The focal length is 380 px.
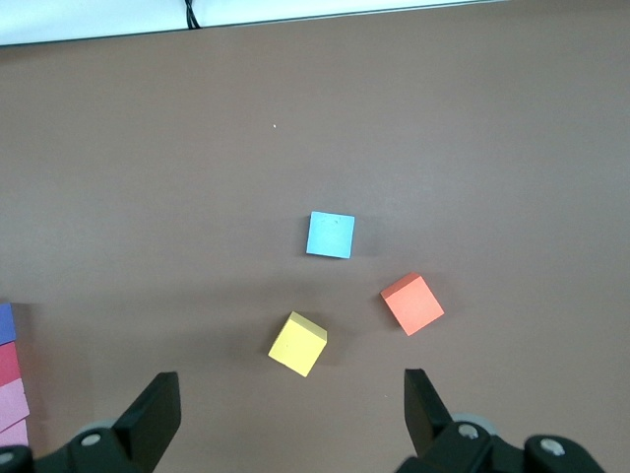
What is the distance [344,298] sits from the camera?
1.936 ft

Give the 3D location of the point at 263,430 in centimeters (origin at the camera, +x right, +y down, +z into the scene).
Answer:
(-8.5, 30.2, 59.5)

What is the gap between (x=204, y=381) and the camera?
59.6 cm

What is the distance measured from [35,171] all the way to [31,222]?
0.08 m

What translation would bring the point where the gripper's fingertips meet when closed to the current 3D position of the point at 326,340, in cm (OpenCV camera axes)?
(2.3, 8.4, 37.2)

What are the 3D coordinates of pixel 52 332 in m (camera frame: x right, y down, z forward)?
(-0.421, 0.150, 0.600)

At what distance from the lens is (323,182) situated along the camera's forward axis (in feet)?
1.93

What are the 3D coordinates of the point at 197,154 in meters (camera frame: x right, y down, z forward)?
(-0.187, -0.131, 0.593)

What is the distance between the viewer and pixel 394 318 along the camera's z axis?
58.9cm

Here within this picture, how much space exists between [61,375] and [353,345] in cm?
46.7

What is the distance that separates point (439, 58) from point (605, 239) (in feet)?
1.24

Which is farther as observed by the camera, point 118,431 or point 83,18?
point 83,18

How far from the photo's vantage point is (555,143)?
0.58 meters

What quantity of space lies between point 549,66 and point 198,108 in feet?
1.79

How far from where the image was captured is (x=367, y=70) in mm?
586

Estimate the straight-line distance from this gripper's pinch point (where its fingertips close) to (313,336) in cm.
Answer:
37.5

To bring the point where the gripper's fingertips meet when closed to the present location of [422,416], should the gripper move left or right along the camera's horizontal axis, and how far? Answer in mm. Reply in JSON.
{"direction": "right", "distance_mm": 45}

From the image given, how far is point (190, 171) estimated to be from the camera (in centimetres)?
59.3

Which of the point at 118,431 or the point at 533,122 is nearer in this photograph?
the point at 118,431

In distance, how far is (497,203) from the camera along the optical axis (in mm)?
584

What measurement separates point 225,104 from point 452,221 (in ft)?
1.29

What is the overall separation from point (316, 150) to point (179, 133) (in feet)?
0.71

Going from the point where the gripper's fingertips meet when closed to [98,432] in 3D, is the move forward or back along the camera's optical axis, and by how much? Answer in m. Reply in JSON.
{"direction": "back", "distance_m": 0.059}

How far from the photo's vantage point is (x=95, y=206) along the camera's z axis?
1.958 feet
